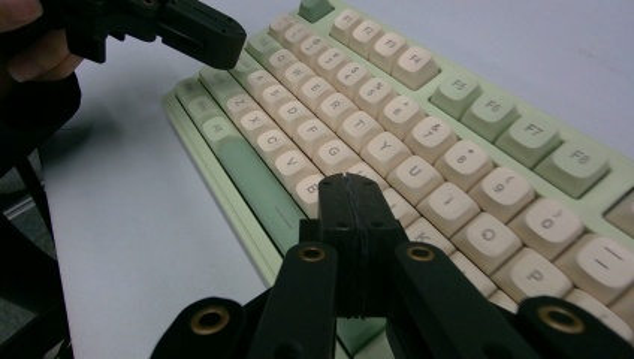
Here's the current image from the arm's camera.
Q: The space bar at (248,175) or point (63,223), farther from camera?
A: Point (63,223).
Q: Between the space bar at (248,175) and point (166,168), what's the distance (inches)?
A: Approx. 3.2 in.
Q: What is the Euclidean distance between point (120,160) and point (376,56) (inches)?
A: Approx. 7.2 in.
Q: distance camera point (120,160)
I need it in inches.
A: Approx. 8.8 in.
